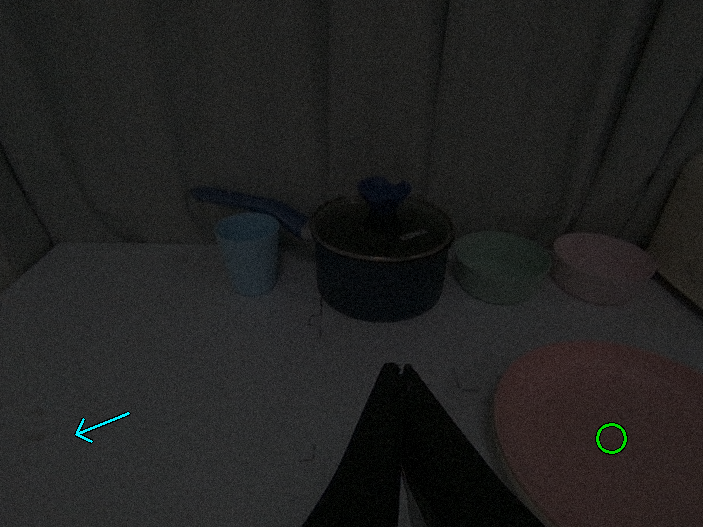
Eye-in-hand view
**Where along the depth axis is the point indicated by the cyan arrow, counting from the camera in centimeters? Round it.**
39 centimetres

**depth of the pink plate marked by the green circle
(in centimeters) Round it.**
38 centimetres

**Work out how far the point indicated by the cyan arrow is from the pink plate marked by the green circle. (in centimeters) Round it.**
46 centimetres

